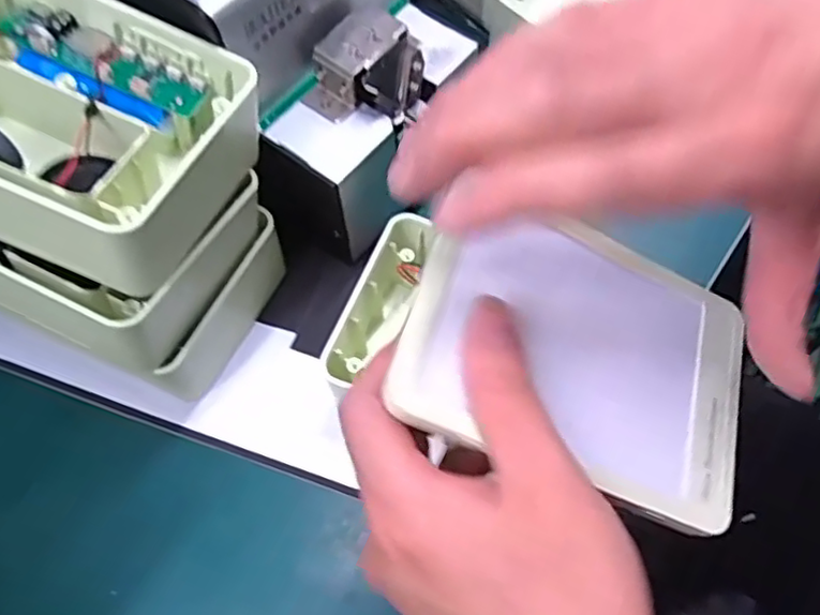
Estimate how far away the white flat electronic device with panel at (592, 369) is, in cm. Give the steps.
Edge pixels: (413, 299), (737, 425)
Physical span ≈ 12.6 cm
Span in pixels = sqrt((737 - 413)^2 + (425 - 299)^2) = 348 px
Focal length ≈ 670 px
Depth = focal length * physical span / span in pixels = 670 * 12.6 / 348 = 24.3 cm
